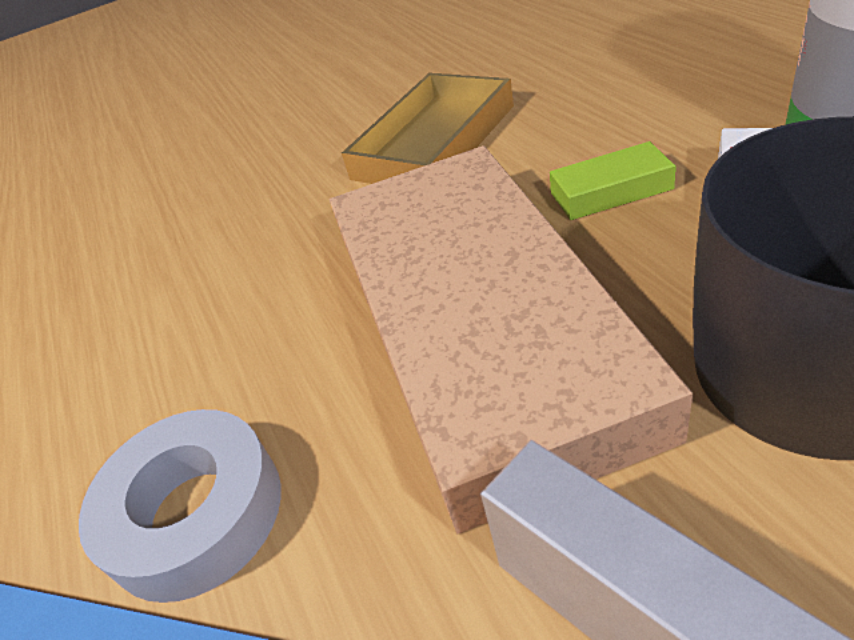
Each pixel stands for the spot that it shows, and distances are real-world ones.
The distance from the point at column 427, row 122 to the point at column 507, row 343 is 222 millimetres.
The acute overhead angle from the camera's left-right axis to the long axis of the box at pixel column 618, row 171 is 13 deg.
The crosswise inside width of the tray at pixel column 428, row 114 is 52 millimetres.
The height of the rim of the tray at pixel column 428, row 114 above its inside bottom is 15 millimetres.
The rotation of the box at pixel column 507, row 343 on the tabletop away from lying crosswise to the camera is 72 deg.
